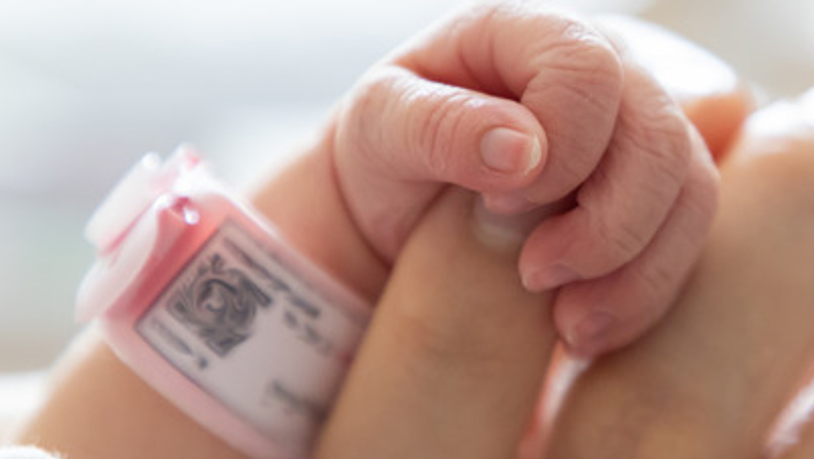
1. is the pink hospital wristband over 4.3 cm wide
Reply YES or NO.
NO.
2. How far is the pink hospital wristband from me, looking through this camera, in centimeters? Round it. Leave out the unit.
24
